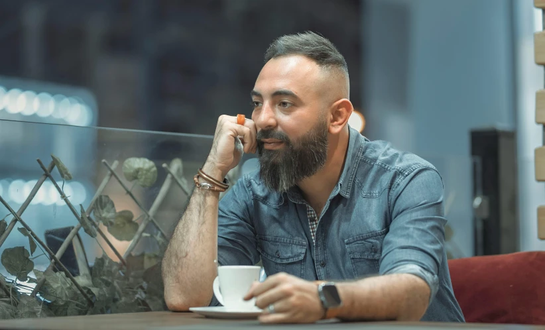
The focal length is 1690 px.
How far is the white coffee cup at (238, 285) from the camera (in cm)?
276.6
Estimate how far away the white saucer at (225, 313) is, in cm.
274.5
